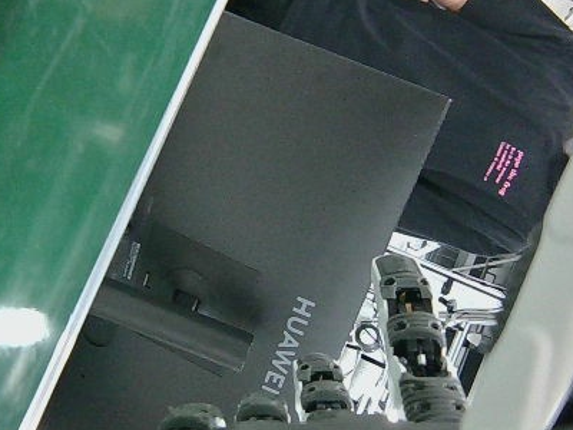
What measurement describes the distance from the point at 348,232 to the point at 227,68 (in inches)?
7.57

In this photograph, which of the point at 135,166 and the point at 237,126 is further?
the point at 237,126

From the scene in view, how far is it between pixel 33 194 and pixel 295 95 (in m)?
0.446

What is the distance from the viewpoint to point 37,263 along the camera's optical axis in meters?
0.220

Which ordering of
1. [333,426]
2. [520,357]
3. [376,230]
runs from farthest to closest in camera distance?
[376,230] > [333,426] > [520,357]

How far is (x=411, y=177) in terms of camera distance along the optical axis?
0.606m

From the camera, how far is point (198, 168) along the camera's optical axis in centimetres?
64.4

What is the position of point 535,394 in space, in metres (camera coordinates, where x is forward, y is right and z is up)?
(0.071, 0.027, -0.019)

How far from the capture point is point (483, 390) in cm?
7.8

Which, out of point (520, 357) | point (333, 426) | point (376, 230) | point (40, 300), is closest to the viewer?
point (520, 357)

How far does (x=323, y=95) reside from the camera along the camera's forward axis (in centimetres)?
61.6

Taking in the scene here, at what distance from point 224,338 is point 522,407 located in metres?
0.530

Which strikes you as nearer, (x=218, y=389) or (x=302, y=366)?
(x=302, y=366)

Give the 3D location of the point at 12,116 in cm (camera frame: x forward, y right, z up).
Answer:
(16.7, -6.8, 2.4)

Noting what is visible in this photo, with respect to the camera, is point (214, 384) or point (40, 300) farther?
point (214, 384)

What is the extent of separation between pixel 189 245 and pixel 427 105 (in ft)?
0.853

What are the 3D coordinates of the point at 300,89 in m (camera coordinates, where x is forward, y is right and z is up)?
(0.620, 0.012, 0.115)

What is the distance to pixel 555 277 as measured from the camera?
0.076 m

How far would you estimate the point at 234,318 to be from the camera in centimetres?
64.5

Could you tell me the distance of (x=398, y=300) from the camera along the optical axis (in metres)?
0.213

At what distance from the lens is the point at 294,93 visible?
0.622 meters

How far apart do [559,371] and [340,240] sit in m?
0.550

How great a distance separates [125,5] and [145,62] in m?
0.038
